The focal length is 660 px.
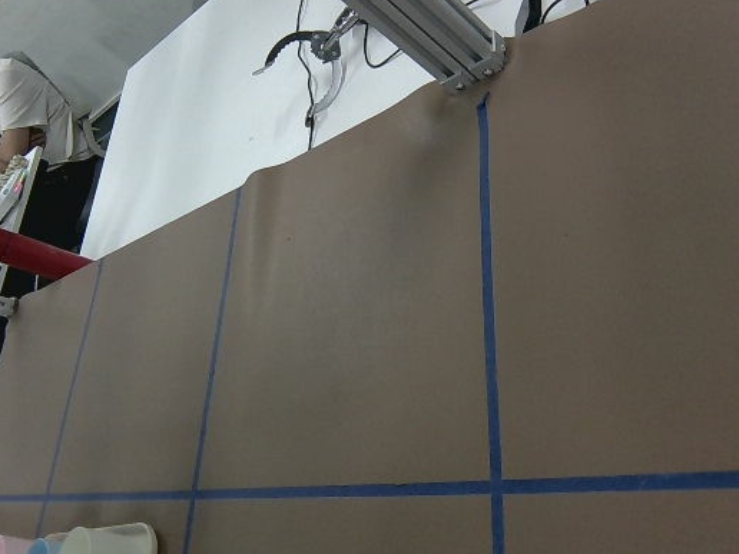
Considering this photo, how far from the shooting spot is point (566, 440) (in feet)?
1.53

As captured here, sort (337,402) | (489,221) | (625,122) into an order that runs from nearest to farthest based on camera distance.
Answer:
(625,122) < (489,221) < (337,402)

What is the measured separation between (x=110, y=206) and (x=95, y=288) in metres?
0.41

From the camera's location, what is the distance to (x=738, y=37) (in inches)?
18.42

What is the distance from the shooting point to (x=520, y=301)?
527mm

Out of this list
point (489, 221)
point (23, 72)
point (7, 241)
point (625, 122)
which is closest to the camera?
point (625, 122)

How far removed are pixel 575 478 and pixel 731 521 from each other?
3.84 inches

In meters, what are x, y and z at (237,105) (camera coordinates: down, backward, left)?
(-0.320, -1.222, 0.247)

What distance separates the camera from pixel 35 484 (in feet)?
3.46

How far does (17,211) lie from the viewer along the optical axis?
79.04 inches

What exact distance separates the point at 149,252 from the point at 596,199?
2.416 ft

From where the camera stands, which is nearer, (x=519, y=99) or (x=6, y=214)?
(x=519, y=99)

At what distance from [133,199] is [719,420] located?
1.26 meters

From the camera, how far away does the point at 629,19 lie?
0.54m

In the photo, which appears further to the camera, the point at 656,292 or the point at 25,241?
the point at 25,241

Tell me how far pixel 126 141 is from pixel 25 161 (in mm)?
837

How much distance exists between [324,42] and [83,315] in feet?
2.01

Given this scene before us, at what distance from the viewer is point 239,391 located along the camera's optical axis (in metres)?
0.75

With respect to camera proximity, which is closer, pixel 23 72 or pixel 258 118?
pixel 258 118

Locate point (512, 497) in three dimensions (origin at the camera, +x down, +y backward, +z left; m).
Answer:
(0.158, -0.481, -0.102)

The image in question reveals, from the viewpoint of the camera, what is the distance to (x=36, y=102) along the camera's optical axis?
7.872 feet

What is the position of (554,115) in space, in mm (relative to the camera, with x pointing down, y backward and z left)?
(-138, -560, -158)

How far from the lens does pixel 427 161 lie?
653mm
